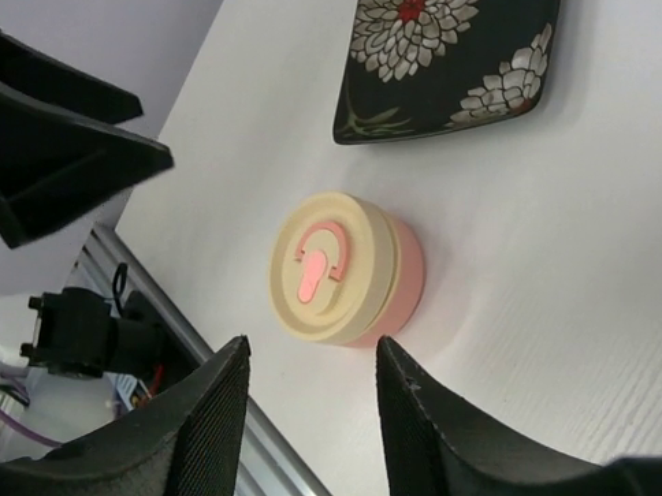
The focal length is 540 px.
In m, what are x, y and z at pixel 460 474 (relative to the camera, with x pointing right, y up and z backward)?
(0.015, -0.027, -0.063)

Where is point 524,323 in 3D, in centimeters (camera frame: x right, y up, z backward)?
(12.8, -5.0, -35.5)

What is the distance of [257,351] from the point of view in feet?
1.693

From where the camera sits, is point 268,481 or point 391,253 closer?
point 391,253

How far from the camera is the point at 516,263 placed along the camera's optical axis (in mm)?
371

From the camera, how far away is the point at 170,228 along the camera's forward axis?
685 mm

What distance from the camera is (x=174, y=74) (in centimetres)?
81.6

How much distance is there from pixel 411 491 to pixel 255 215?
0.499 metres

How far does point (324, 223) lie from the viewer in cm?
40.8

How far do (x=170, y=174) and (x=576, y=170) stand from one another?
0.527 metres

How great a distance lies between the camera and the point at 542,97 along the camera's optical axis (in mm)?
393

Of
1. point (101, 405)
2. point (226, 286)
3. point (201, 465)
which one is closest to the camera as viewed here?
point (201, 465)

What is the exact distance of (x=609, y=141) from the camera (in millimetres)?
353

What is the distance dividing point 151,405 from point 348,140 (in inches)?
15.65

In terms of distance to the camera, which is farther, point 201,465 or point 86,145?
point 86,145

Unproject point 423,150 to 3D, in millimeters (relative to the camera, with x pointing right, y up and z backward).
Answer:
(77, 80, -451)

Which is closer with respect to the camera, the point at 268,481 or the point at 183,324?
the point at 268,481

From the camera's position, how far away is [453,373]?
379 mm

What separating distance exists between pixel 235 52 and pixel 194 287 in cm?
30.7

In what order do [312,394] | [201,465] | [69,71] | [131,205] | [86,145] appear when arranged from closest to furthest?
[201,465], [86,145], [69,71], [312,394], [131,205]

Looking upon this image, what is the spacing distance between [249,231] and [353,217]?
8.21 inches

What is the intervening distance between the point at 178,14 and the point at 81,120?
24.62 inches

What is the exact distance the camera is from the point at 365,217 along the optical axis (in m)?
0.383
